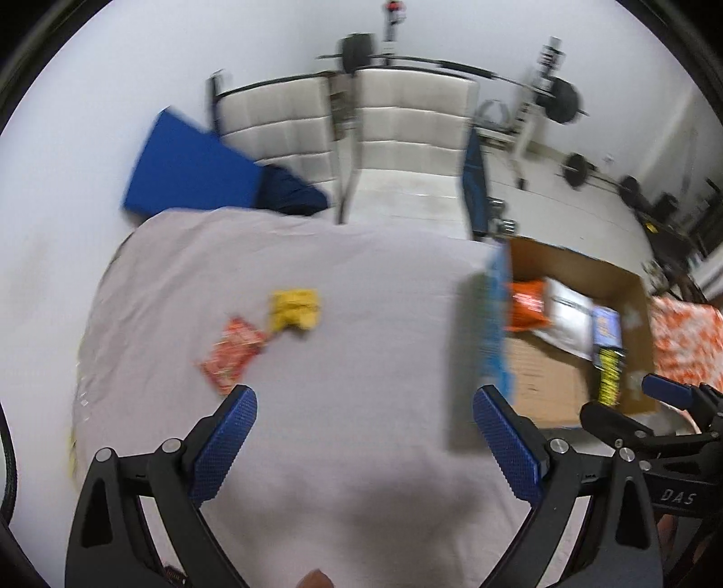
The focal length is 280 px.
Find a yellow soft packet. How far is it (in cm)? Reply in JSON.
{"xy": [296, 309], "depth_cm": 41.6}
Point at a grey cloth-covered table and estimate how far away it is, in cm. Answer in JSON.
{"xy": [353, 316], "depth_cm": 43.0}
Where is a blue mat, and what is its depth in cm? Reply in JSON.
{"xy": [190, 167], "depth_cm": 57.2}
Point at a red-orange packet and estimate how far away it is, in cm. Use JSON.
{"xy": [232, 353], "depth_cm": 39.0}
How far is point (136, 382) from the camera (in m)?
0.369
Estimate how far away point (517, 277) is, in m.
0.450
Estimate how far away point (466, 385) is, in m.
0.386
